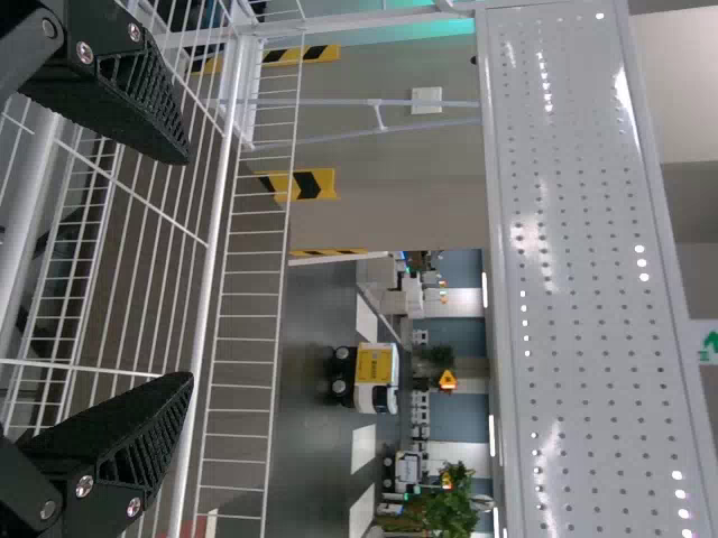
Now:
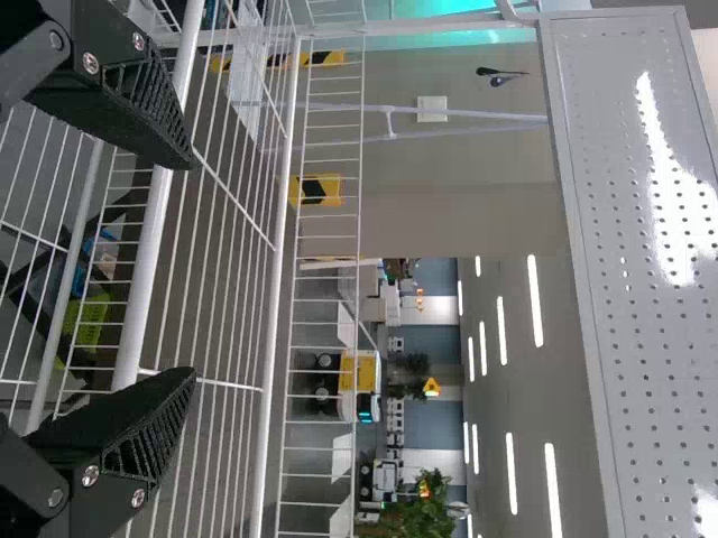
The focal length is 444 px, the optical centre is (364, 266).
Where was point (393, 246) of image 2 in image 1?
[417, 237]
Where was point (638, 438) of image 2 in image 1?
[680, 433]
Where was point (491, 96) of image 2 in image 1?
hidden
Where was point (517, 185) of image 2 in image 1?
hidden
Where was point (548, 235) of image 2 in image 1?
hidden
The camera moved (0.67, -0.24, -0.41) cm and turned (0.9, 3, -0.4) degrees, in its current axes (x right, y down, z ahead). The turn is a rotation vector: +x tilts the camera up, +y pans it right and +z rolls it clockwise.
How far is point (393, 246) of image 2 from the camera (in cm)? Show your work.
In image 1: (417, 237)
Lens distortion: small
Corrected for the turn = (417, 237) rotated by (-0.9, -3, 0.4) degrees = (394, 244)
Disparity in y = 244 - 246 = -2 px, too small to triangulate
Depth by eye: about 223.4 cm
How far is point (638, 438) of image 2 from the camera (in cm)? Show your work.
In image 1: (680, 433)
Lens distortion: small
Corrected for the turn = (680, 433) rotated by (-0.9, -3, 0.4) degrees = (647, 437)
Disparity in x = 647 - 638 = 9 px, too small to triangulate
Depth by eye: about 43.5 cm
